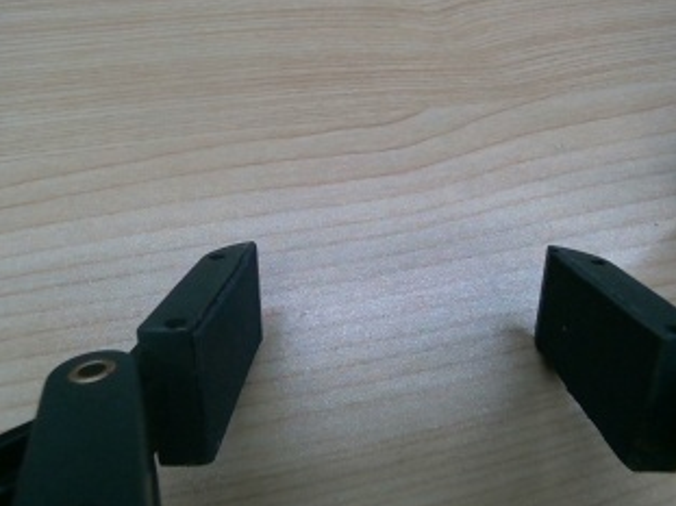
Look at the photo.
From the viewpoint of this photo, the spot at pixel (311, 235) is 12.2 centimeters away.
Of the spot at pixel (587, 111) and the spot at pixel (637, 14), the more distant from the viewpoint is the spot at pixel (637, 14).
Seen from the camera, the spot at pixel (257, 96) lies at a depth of 14.7 centimeters.
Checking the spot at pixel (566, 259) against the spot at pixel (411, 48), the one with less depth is the spot at pixel (566, 259).
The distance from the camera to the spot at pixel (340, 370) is 10.5 centimeters.
